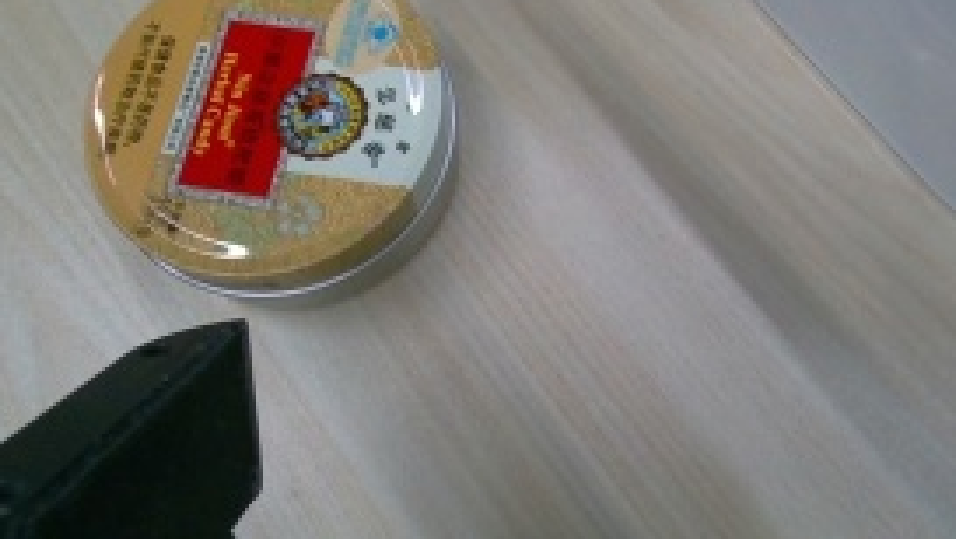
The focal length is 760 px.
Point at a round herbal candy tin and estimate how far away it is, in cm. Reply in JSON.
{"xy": [271, 113], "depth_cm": 14.5}
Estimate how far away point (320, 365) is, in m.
0.15
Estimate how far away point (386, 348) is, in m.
0.16
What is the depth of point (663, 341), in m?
0.15
